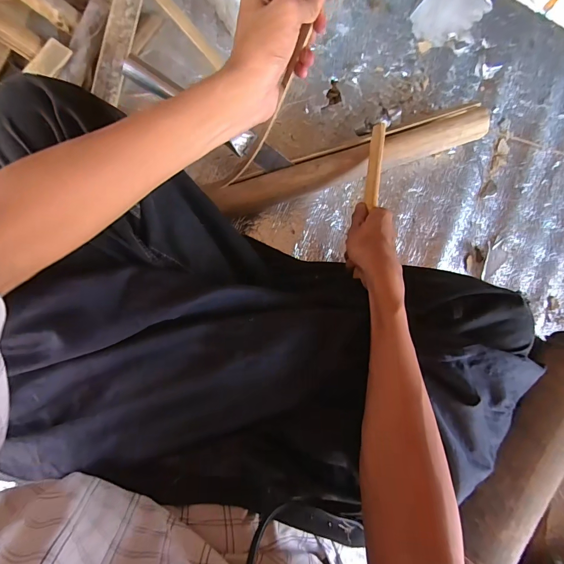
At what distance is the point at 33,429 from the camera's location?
328 mm

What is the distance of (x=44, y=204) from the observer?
27.2cm

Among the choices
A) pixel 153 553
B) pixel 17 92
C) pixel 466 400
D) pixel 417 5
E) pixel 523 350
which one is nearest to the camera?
pixel 153 553

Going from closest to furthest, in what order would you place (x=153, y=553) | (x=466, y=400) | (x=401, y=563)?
(x=153, y=553) → (x=401, y=563) → (x=466, y=400)

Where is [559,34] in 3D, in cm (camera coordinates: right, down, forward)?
(52.4, -46.8, 66.6)

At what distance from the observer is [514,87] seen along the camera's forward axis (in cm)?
64.6

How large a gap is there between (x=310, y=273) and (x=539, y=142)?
52.1cm

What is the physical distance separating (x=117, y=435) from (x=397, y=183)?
0.550m

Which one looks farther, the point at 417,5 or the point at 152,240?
the point at 417,5

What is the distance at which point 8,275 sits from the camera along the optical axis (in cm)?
26.9

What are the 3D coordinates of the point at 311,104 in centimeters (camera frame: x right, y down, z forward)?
(5.0, -29.9, 59.3)

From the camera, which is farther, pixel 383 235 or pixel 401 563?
pixel 383 235

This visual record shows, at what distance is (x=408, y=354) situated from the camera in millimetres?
368

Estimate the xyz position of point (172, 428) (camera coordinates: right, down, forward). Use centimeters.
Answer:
(-10.4, 13.9, 33.2)

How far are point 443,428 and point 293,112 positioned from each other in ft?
1.663

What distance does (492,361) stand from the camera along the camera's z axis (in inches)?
16.05

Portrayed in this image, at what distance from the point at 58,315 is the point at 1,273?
63 mm

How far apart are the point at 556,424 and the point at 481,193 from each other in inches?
15.32

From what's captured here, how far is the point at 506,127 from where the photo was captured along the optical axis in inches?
25.55

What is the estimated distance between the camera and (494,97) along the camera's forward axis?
644mm

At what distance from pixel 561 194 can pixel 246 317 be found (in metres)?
0.653

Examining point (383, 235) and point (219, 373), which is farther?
point (383, 235)

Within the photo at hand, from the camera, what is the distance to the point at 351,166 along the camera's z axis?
52.7cm
